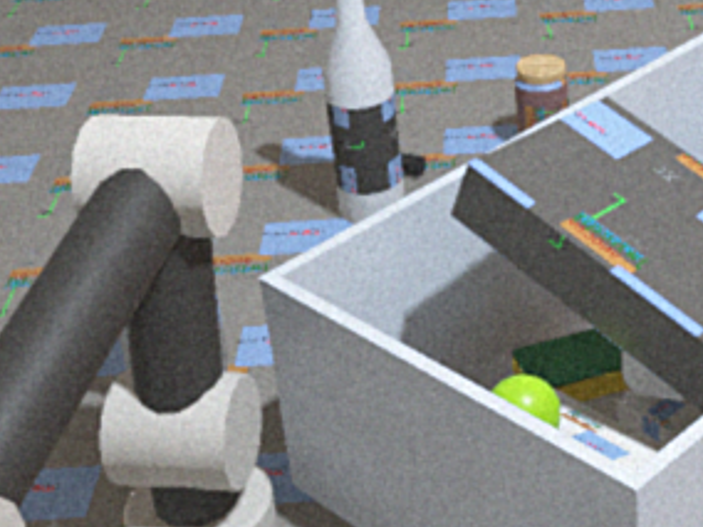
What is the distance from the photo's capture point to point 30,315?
42.60 inches

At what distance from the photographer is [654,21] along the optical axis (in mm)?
2129

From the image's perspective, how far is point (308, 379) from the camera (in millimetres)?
1281

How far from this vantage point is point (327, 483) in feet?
4.380

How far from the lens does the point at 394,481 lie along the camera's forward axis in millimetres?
1244

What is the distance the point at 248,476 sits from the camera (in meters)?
1.302

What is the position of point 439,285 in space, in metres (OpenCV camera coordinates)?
(0.081, 0.020, 1.407)

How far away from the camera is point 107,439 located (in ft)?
4.138

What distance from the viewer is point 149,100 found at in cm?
207.8

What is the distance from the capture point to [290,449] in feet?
4.463
